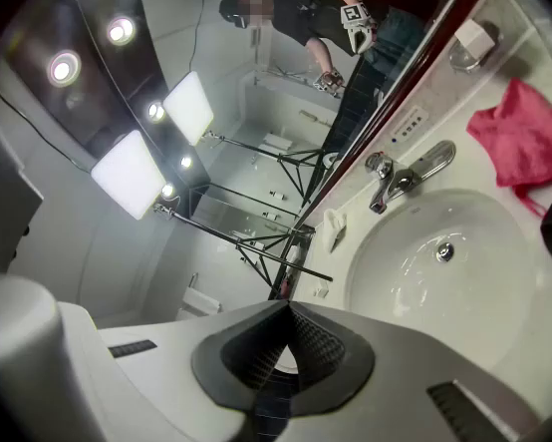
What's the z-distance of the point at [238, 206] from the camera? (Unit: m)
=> 1.61
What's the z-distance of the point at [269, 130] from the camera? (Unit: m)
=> 1.93
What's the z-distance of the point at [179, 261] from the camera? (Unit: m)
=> 1.38
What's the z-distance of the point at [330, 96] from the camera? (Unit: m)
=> 1.54
